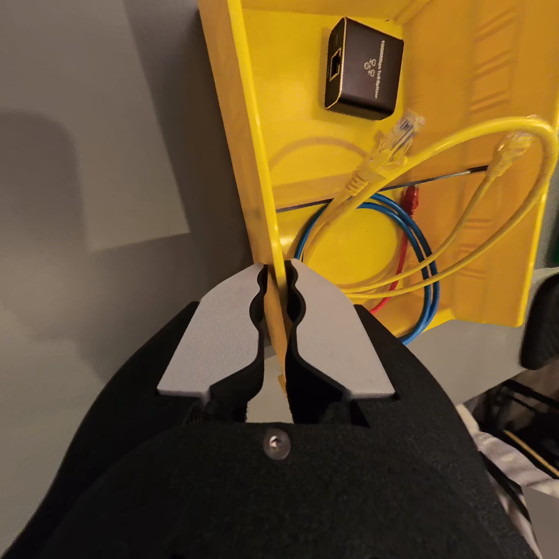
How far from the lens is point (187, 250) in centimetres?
18.8

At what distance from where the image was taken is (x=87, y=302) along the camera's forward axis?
0.17 m

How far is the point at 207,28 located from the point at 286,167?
0.301 ft

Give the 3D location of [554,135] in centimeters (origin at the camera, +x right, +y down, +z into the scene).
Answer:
(15.3, -8.0, 13.0)

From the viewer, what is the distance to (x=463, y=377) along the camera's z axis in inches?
15.33

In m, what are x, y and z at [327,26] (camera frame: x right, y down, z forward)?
(0.037, -0.193, 0.179)

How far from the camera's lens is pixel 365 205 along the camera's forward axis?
0.21 meters

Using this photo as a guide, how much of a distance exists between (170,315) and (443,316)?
0.859 ft

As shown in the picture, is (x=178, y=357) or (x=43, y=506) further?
(x=178, y=357)

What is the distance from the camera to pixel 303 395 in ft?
0.24

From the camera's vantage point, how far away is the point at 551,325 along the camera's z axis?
415 mm

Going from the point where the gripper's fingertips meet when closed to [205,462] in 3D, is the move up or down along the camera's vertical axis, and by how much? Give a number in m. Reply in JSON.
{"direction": "down", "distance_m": 0.045}

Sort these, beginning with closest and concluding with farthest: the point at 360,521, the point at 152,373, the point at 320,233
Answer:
the point at 360,521
the point at 152,373
the point at 320,233

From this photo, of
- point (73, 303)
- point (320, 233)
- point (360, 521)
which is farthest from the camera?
point (73, 303)

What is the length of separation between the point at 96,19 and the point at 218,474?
0.764 feet

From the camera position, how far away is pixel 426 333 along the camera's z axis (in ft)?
1.07

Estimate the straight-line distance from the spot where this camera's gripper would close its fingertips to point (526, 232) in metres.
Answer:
0.20

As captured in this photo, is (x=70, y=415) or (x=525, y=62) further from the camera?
(x=70, y=415)

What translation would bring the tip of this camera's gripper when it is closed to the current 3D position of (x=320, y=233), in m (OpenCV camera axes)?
(0.027, -0.020, 0.003)

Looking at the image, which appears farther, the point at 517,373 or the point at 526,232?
the point at 517,373

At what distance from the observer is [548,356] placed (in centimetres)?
44.1

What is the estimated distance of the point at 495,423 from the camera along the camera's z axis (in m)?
1.80

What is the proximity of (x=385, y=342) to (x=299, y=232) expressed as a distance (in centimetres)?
14.9

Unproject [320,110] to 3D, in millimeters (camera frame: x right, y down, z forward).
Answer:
(34, -139, 193)

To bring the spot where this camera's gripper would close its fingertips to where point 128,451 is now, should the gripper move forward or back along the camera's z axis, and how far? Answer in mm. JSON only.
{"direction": "back", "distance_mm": 93}

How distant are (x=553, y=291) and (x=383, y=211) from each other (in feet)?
1.32

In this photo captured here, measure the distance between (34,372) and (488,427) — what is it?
2.55 metres
